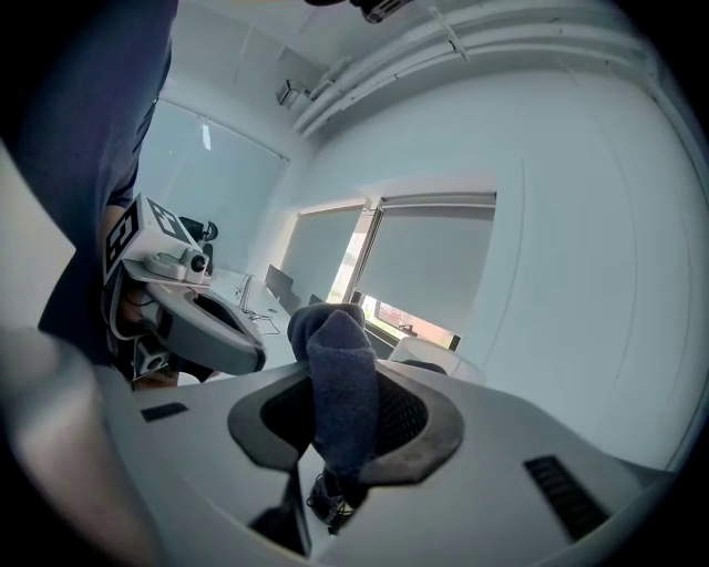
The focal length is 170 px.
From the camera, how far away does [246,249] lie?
6.069 feet

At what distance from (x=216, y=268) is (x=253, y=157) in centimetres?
142.4

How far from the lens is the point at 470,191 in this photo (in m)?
0.666

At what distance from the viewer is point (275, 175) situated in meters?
1.809

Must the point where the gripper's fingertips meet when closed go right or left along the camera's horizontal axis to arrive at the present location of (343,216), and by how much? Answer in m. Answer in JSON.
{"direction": "left", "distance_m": 0.076}

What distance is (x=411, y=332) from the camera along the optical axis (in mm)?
1103

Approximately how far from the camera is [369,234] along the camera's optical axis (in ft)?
3.829

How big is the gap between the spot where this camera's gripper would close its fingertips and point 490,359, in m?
0.531

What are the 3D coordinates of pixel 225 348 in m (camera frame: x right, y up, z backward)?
(-0.083, -0.043, -0.088)

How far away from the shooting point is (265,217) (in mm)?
1881

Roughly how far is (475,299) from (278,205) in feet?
7.339

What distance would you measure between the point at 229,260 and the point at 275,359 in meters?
1.737

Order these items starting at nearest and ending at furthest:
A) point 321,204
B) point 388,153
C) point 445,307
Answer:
point 445,307
point 388,153
point 321,204

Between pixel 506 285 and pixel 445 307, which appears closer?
pixel 506 285

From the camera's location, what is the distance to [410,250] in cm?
88.1

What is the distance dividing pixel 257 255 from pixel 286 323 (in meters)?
1.344

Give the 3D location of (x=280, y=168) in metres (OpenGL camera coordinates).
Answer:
(-0.939, 1.438, -1.817)

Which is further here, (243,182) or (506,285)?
(243,182)

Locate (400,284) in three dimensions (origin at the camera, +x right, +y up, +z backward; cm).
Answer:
(25.0, -1.8, -88.4)

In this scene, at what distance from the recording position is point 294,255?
184.6 cm

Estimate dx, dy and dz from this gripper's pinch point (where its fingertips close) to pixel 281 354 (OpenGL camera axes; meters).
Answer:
(-0.314, -0.278, -0.571)

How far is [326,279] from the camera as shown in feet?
4.170

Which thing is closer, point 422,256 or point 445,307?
point 445,307

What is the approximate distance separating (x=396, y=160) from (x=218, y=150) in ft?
6.874

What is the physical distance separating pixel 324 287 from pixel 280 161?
1821 mm

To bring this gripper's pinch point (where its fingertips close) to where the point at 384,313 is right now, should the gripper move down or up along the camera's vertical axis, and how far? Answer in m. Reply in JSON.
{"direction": "down", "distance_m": 0.209}

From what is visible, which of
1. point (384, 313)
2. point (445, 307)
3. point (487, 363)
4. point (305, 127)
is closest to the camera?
point (487, 363)
